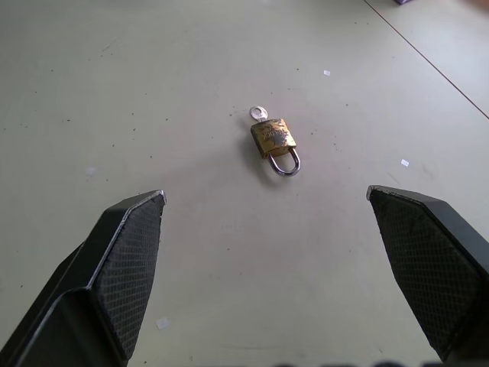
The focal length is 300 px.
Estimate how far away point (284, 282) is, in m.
0.14
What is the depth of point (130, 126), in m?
0.18
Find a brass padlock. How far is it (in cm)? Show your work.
Position in the image: (272, 137)
Opposite edges: (258, 149), (289, 133)
Span in pixels = √((289 - 258)² + (149 - 133)²) = 35 px
Real span ≈ 2.1 cm
Depth = focal length · real span / span in pixels = 300 · 2.1 / 35 = 18.0 cm
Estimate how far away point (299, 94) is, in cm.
21.4
